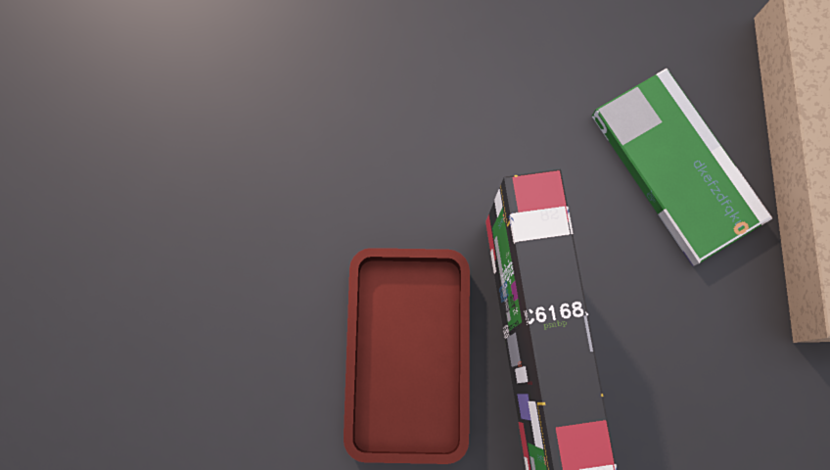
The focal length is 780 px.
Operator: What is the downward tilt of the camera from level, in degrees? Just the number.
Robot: 78
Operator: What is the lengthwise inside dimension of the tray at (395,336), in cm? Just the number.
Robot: 8.5
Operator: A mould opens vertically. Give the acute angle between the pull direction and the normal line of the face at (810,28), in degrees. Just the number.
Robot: 0
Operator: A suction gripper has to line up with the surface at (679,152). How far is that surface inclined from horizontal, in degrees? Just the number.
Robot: 0
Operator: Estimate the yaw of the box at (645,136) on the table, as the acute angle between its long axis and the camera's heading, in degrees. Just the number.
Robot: 31
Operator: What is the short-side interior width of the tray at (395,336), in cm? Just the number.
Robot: 4.6
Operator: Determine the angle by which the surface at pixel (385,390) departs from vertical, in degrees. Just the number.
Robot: 90
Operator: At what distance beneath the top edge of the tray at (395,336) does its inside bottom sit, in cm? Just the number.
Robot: 1.1
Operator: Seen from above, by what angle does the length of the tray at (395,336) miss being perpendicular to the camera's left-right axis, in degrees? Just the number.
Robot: 1
